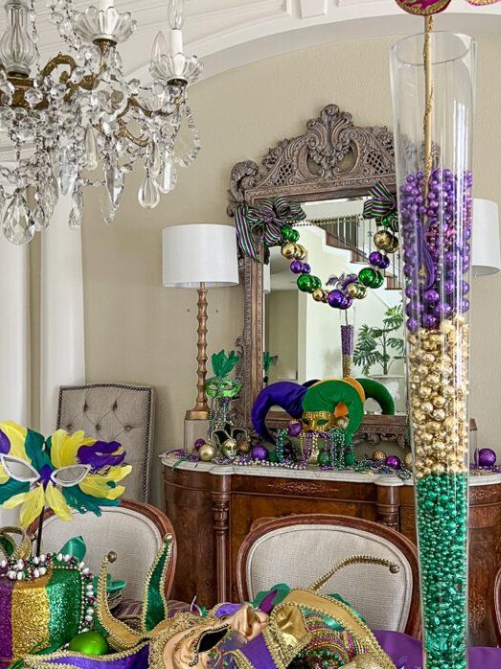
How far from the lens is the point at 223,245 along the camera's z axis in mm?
3589

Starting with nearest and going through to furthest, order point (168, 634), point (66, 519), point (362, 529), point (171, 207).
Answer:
point (168, 634) < point (66, 519) < point (362, 529) < point (171, 207)

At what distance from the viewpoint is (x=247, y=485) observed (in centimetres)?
340

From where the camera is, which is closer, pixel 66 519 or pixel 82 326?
pixel 66 519

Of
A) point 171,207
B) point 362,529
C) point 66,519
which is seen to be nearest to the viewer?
point 66,519

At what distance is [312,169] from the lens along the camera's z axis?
3760 millimetres

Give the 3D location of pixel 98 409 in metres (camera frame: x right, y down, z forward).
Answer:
(-0.80, 0.39, 4.02)

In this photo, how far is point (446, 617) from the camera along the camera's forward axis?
3.25 feet

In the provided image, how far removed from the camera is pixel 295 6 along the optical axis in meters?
3.60

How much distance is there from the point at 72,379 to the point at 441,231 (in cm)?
350

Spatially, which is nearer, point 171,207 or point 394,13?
point 394,13

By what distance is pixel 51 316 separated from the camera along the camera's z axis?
4.22 meters

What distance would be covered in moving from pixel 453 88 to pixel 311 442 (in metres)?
2.53

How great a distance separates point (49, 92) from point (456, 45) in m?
1.13

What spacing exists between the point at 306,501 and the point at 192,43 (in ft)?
7.52

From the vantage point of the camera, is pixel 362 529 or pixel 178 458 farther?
pixel 178 458

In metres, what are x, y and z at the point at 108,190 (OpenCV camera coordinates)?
(-0.35, -0.36, 1.89)

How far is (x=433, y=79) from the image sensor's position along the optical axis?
101cm

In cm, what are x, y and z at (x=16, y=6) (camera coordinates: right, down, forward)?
(-60, -84, 194)

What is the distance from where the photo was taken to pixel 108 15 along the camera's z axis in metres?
1.71

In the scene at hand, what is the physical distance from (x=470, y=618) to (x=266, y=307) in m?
1.68

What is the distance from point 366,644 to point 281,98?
3.09 metres

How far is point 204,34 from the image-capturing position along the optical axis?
12.5 feet
